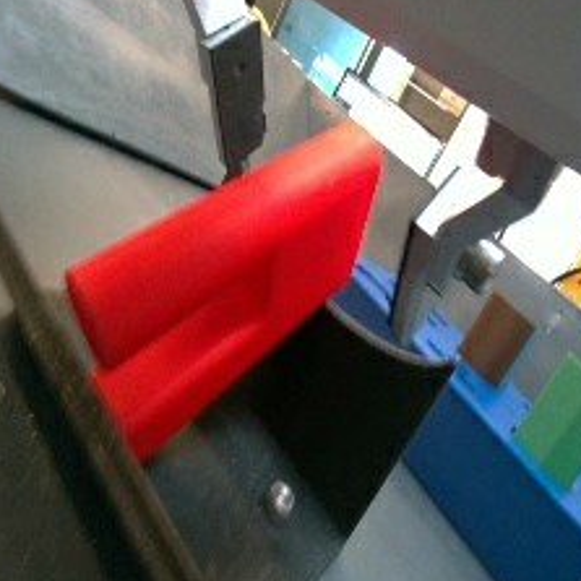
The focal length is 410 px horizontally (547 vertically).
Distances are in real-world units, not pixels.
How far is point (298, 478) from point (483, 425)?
0.129 meters

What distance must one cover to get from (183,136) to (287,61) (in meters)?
0.288

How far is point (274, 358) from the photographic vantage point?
0.578ft

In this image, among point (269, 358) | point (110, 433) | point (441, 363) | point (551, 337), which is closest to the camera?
point (110, 433)

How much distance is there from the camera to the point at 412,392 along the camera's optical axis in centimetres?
14.6

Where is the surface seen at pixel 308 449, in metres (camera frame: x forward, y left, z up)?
(0.166, -0.008, -0.049)

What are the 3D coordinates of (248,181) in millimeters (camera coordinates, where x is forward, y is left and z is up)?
(112, 11, 23)

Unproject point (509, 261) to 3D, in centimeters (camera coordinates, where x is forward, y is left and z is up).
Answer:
(53.2, -29.1, 2.8)

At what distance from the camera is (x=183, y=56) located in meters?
0.415

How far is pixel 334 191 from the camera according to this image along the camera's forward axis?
4.98 inches

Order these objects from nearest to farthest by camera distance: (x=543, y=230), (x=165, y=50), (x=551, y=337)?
1. (x=165, y=50)
2. (x=551, y=337)
3. (x=543, y=230)

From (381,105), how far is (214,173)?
4.139 ft

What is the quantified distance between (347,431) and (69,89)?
27.7 centimetres

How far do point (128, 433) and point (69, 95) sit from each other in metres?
0.263

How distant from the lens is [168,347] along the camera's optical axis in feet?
0.384

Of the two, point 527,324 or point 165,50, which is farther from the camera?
point 165,50

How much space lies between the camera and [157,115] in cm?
37.3

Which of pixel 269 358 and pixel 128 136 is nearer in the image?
pixel 269 358

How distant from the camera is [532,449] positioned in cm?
24.1

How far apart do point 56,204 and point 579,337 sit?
1.823 feet

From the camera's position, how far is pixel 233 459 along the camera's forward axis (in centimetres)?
15.0

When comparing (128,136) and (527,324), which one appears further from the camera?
(128,136)

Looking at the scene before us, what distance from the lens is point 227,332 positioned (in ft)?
0.413
